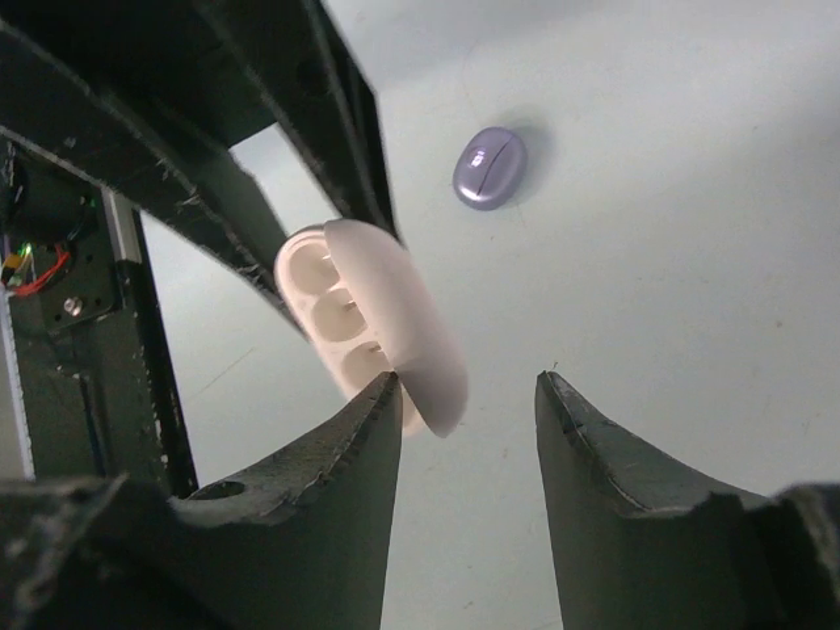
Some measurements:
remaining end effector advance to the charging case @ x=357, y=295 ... 12 millimetres
